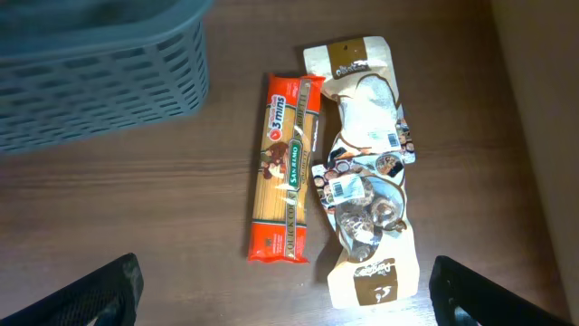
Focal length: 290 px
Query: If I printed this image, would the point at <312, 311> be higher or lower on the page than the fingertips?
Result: lower
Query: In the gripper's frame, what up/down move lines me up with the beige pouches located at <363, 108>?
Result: 50 millimeters down
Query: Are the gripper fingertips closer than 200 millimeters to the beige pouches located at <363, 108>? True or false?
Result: false
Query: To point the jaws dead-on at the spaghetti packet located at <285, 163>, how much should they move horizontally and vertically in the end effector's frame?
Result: 5 millimeters to the left, 116 millimeters down
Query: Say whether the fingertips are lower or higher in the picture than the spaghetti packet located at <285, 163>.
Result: lower
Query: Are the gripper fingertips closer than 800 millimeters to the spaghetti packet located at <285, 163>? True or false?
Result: true
